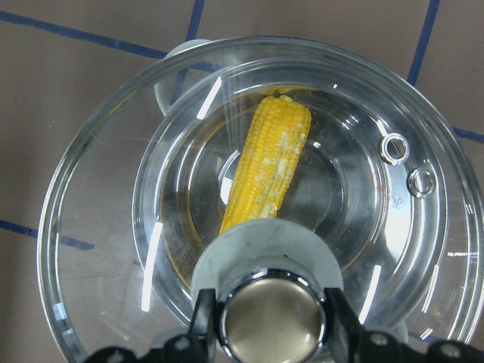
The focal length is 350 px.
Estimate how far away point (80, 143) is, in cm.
18.5
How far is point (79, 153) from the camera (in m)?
0.185
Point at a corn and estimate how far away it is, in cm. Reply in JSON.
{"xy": [268, 165], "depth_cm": 29.7}
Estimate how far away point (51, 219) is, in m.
0.185
